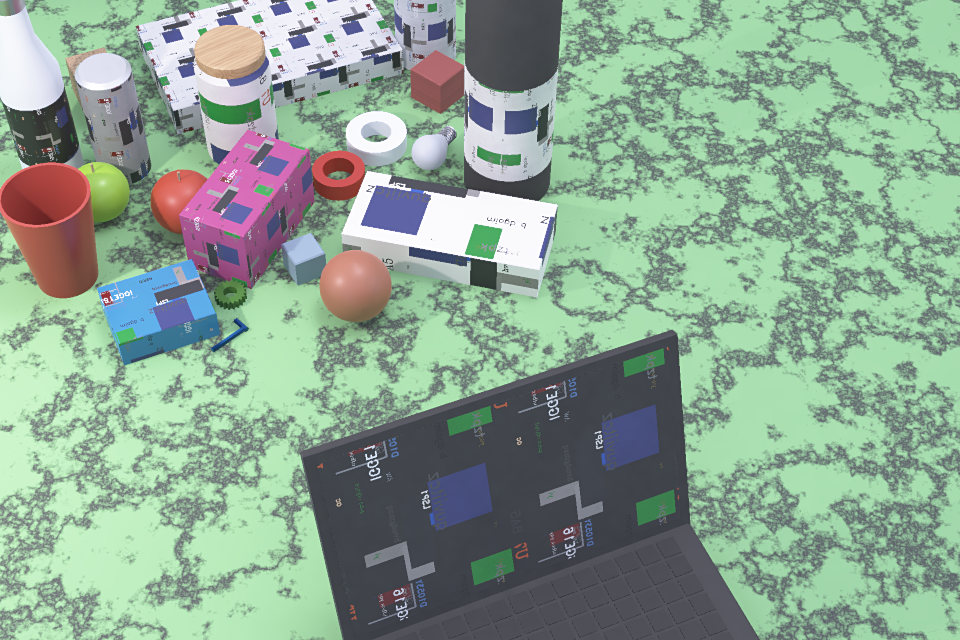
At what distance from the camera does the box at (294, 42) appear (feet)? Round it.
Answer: 5 feet
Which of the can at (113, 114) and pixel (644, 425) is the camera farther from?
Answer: the can at (113, 114)
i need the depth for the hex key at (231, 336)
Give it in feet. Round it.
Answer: 4 feet
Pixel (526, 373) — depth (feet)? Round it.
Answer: 4 feet
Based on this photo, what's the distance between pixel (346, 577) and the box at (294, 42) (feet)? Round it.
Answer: 2 feet
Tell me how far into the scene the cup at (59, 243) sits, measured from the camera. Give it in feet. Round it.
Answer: 4 feet
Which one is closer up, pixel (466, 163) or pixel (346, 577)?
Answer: pixel (346, 577)
